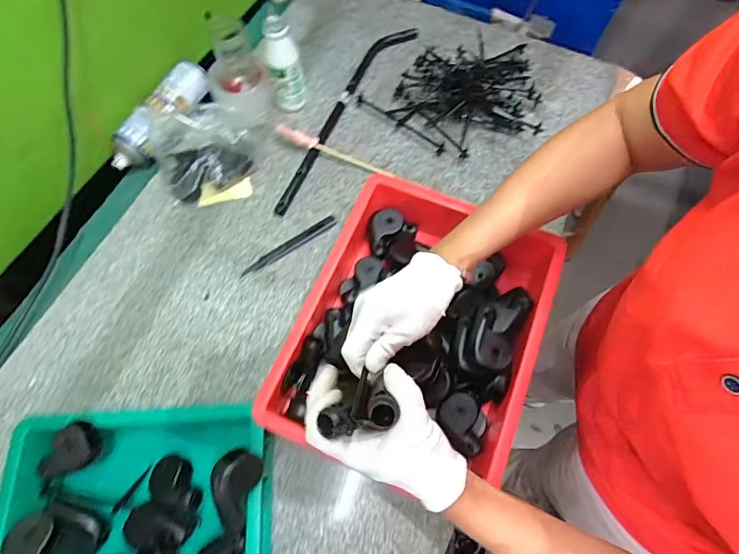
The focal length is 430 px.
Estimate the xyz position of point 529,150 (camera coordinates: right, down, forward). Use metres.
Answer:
(0.249, -0.196, 0.672)

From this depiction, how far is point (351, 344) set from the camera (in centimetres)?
36.9

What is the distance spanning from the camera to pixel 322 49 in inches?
29.92

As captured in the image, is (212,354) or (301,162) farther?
(301,162)

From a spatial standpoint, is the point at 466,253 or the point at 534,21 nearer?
the point at 466,253

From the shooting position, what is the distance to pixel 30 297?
59.3 cm

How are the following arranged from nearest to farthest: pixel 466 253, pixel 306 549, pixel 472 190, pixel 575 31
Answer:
1. pixel 466 253
2. pixel 306 549
3. pixel 472 190
4. pixel 575 31

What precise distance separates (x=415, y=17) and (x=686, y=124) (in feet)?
1.982

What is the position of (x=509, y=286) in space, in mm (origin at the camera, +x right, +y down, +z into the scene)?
(197, 13, 607)

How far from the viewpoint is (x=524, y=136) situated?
2.205 ft

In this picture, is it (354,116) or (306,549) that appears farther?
(354,116)

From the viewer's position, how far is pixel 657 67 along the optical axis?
66.41 inches

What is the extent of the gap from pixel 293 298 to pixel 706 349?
0.461 meters

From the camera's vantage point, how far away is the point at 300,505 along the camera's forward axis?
0.497 m

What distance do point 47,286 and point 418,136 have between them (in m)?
0.581

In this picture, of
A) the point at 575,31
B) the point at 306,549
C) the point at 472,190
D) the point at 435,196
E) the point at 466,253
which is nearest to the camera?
the point at 466,253

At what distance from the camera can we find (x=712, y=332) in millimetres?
237

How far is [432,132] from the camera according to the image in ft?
2.225

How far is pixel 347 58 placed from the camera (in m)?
0.750

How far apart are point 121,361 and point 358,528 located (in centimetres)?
35.9

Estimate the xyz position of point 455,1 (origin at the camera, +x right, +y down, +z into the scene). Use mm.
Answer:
(302, -962, 1512)

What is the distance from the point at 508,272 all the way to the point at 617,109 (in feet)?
0.873

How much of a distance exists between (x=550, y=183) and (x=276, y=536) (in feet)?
1.540
